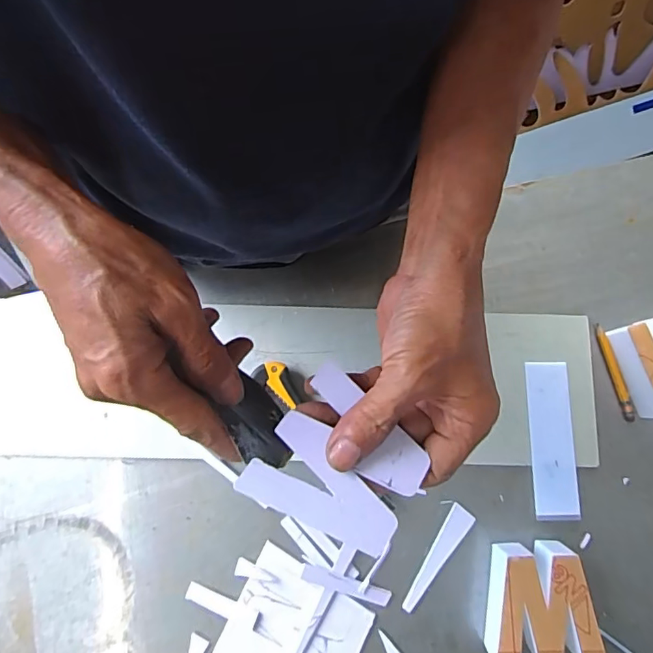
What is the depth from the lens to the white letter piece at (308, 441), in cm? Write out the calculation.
Edge pixels: (275, 431), (397, 522)
Physical size across the line of sight ≈ 8.2 cm
Apparent size = √((397 − 275)² + (522 − 431)²) = 152 px
Focal length ≈ 500 px
Depth = focal length × physical size / apparent size = 500 × 8.2 / 152 = 27.0 cm
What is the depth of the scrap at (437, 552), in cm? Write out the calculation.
Edge pixels: (463, 507), (410, 613)
Physical size across the line of sight ≈ 10.3 cm
Apparent size = √((463 − 410)² + (613 − 507)²) = 119 px
Depth = focal length × physical size / apparent size = 500 × 10.3 / 119 = 43.3 cm
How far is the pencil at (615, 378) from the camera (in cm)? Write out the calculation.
Edge pixels: (597, 324), (632, 422)
Physical size across the line of sight ≈ 9.7 cm
Apparent size = √((632 − 597)² + (422 − 324)²) = 104 px
Depth = focal length × physical size / apparent size = 500 × 9.7 / 104 = 46.6 cm
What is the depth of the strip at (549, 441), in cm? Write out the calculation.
Edge pixels: (547, 362), (558, 520)
Physical size across the line of sight ≈ 14.3 cm
Apparent size = √((558 − 547)² + (520 − 362)²) = 158 px
Depth = focal length × physical size / apparent size = 500 × 14.3 / 158 = 45.3 cm
